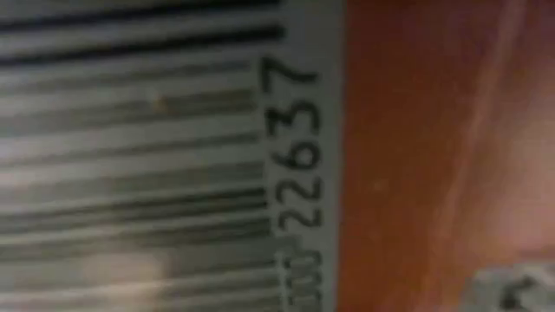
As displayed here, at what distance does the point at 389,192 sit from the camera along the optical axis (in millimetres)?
56
